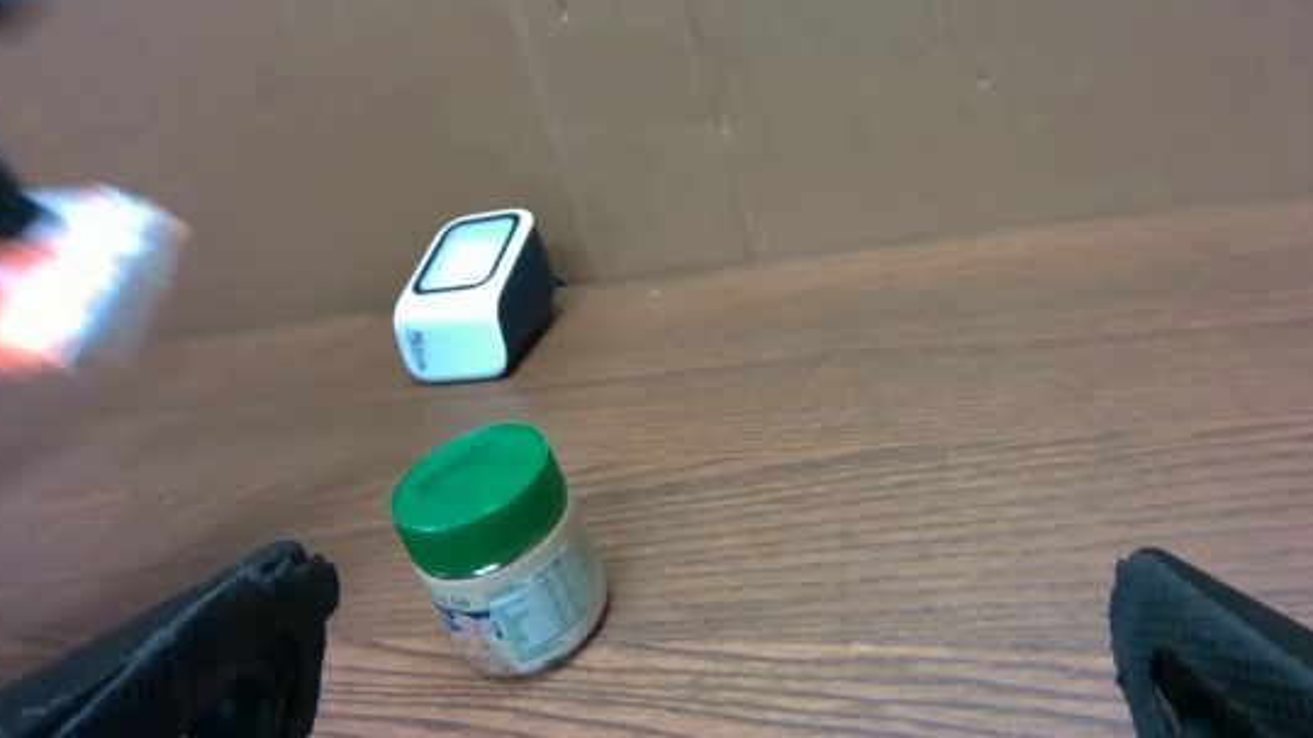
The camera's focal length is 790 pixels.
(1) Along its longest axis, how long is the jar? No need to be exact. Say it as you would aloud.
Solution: four inches
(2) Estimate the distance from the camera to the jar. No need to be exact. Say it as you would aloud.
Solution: eleven inches
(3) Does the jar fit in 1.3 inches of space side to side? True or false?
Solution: false
